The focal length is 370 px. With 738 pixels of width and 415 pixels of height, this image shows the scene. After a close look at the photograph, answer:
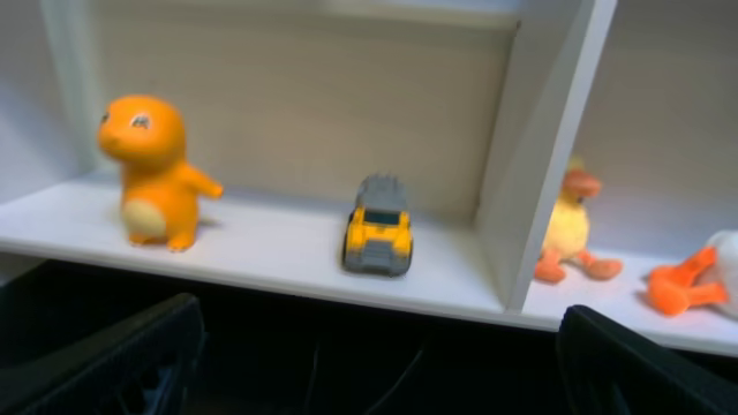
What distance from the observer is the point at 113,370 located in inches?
2.64

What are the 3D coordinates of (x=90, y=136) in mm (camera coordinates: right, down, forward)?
(-370, -98, 507)

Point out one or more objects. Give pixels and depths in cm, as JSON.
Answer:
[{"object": "shelf divider", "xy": [537, 150], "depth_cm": 28.5}, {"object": "plush duck", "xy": [567, 231], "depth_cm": 36.5}]

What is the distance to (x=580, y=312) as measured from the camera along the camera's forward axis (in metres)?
0.090

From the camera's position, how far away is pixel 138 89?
0.476 m

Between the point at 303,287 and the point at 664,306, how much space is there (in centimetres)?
31.0

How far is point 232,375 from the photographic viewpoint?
336 millimetres

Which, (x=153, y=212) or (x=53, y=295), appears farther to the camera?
(x=53, y=295)

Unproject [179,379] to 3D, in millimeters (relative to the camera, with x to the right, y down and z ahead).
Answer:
(-43, 41, 89)

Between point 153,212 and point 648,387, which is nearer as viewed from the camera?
point 648,387

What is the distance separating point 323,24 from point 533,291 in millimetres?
351

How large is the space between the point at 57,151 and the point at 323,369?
16.80 inches

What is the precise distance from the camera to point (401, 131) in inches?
17.70

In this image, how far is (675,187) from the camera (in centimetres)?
41.3

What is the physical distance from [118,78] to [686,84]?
0.648m

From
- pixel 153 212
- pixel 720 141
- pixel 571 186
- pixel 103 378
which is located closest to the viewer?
pixel 103 378

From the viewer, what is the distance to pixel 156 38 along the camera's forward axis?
0.448 metres

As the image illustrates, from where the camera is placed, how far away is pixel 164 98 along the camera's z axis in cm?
47.5
